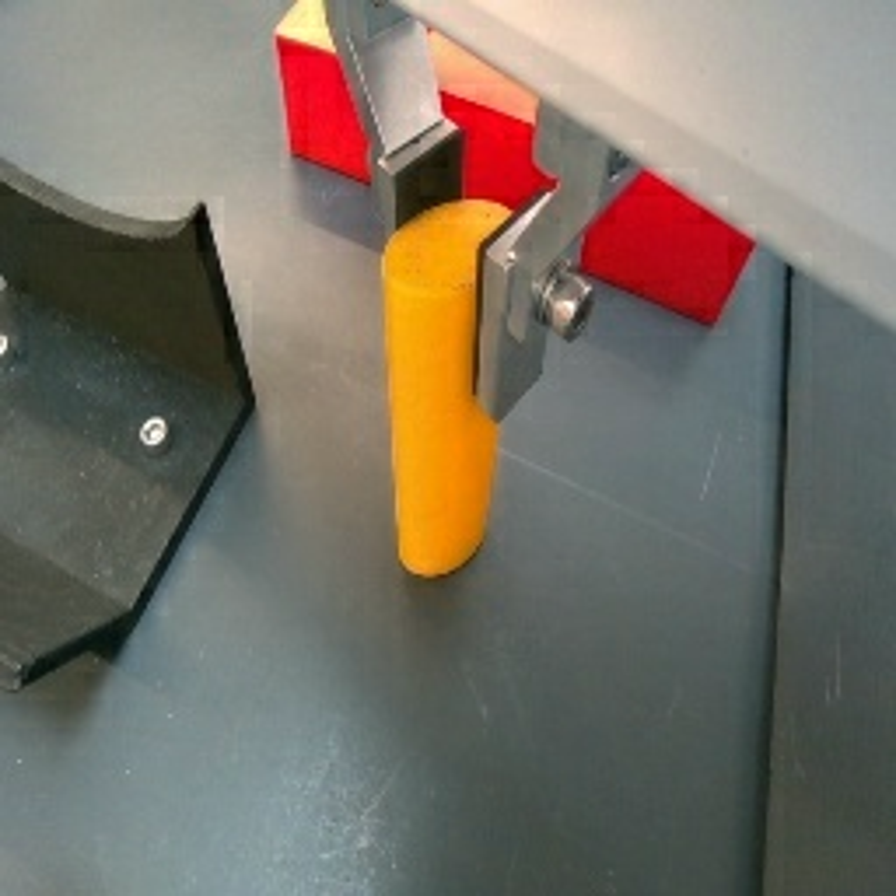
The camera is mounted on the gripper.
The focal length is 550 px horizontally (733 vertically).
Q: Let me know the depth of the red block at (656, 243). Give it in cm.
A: Close to 24.5 cm.
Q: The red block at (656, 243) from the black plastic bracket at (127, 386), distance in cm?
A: Straight line: 23.0 cm.
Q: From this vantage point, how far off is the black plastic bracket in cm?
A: 21.6 cm or so.
